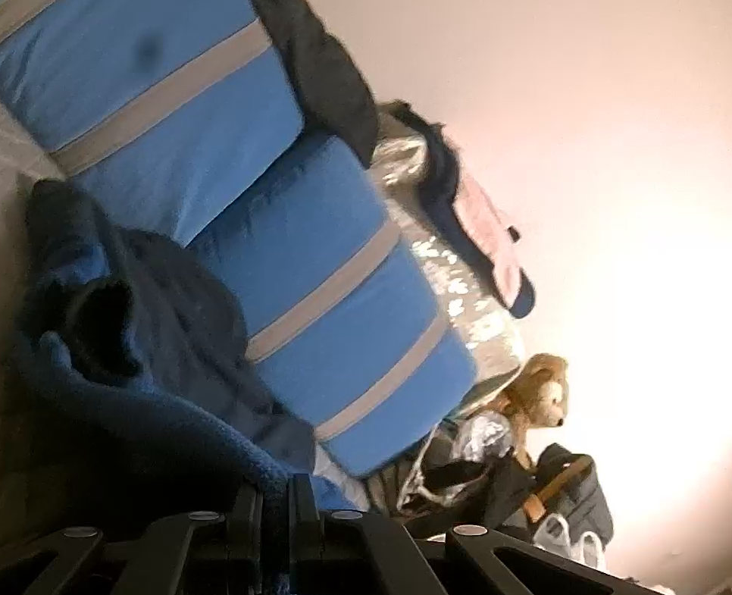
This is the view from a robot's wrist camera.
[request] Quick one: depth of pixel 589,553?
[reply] about 121 cm
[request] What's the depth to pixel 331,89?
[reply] about 78 cm
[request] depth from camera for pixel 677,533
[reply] about 248 cm
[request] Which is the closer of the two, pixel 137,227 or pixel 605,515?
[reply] pixel 137,227
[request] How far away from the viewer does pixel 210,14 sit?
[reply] about 58 cm
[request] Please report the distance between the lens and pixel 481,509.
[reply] about 103 cm
